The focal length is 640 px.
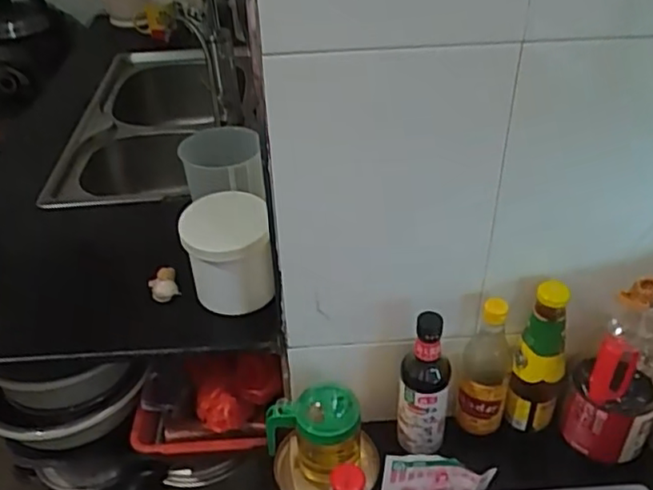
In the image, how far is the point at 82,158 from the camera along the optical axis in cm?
139.6

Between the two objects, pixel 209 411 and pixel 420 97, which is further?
pixel 209 411

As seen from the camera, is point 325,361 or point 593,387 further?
point 325,361

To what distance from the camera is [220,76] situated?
4.760 ft

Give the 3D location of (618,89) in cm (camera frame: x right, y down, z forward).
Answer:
(34.4, -18.4, 75.8)

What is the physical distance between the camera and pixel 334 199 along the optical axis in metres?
1.099

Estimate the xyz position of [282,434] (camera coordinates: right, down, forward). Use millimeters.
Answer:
(-65, 280, 952)

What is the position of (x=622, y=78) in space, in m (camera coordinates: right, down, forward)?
(0.340, -0.191, 0.737)

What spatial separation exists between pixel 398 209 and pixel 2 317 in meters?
1.691

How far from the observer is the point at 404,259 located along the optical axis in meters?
1.194

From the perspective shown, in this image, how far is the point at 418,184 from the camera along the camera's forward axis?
99.9 cm

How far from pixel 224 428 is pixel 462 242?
49.8 centimetres

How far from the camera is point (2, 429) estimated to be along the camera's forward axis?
1007 mm

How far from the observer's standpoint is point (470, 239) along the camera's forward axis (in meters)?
1.088

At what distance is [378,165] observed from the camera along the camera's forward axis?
0.970 meters

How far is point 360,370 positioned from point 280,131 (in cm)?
36.9

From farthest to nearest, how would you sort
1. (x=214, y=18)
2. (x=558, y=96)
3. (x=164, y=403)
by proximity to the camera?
(x=214, y=18), (x=164, y=403), (x=558, y=96)

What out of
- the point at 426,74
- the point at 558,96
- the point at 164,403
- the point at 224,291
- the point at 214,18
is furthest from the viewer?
the point at 214,18

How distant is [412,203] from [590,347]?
1.141ft

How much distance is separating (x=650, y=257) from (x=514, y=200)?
22.9cm

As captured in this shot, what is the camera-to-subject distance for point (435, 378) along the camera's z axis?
81.7 centimetres

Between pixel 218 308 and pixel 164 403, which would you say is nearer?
pixel 218 308

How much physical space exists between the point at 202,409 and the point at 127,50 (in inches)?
55.00
